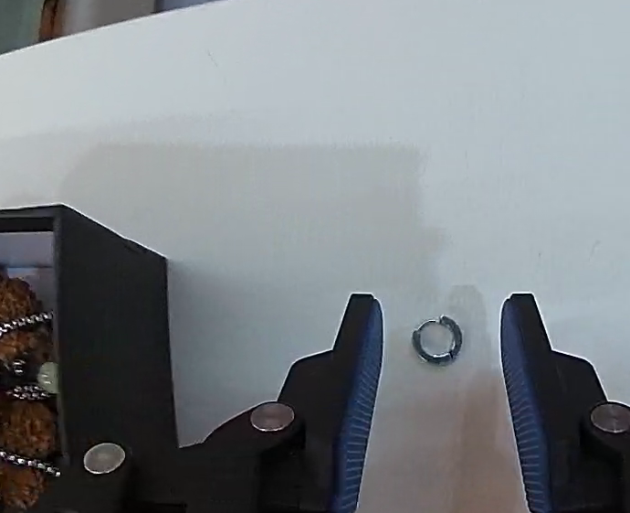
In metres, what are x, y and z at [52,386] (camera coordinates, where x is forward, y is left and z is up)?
(0.129, 0.067, -0.034)

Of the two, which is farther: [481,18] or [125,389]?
[481,18]

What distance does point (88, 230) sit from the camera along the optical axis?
111mm

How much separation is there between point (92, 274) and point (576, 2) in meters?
0.160

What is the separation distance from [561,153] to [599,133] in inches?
0.55

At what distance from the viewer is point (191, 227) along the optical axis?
6.26 inches

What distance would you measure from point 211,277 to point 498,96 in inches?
3.82

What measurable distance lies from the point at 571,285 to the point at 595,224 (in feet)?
0.063

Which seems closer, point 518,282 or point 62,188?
point 518,282

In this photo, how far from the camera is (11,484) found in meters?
0.125

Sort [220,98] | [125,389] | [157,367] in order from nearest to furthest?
[125,389] < [157,367] < [220,98]

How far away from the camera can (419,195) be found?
5.94 inches

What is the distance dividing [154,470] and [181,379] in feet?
0.258

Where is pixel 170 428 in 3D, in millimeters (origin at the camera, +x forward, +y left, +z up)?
(146, 41, -47)

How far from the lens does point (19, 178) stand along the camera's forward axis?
0.560 ft

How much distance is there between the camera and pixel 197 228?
0.159 m

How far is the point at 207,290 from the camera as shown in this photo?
6.12 inches

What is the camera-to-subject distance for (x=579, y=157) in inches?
5.71

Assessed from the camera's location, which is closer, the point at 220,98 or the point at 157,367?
the point at 157,367

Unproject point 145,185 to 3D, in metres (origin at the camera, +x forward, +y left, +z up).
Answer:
(0.163, 0.051, 0.020)

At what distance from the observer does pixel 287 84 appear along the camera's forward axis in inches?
6.38

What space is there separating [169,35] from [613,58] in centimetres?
14.4

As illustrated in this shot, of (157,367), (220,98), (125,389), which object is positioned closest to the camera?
(125,389)
